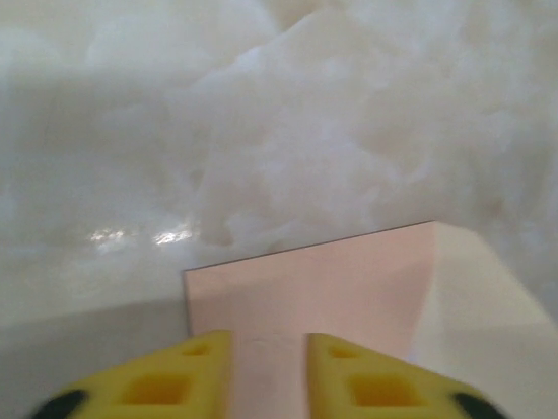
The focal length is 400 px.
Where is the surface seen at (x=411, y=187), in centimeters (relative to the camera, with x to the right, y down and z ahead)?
(5.5, -0.9, 16.9)

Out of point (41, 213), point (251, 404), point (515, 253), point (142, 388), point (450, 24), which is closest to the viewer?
point (142, 388)

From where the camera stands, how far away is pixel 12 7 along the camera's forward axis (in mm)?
93

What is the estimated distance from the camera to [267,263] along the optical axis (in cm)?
13.0

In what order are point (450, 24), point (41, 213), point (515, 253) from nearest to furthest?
point (41, 213)
point (450, 24)
point (515, 253)

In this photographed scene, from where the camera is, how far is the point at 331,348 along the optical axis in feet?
0.270

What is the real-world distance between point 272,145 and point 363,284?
63 millimetres

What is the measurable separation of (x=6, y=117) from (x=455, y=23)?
188 millimetres

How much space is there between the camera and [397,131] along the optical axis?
165 mm

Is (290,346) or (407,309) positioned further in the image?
(407,309)

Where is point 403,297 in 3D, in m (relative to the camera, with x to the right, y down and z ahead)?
(0.050, 0.036, 0.163)

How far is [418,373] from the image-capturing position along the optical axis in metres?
0.072

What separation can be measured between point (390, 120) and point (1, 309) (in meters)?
0.144

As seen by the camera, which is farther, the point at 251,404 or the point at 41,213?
the point at 251,404

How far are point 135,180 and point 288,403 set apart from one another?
87 millimetres

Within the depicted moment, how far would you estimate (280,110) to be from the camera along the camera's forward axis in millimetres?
134

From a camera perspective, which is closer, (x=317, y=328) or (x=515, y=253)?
(x=317, y=328)

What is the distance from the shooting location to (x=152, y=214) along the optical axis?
0.363 ft

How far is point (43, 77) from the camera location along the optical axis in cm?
9.6

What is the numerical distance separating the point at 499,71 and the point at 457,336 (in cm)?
13.6

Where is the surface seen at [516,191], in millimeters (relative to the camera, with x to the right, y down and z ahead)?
(127, -10, 215)

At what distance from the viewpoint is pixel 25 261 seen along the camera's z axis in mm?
94
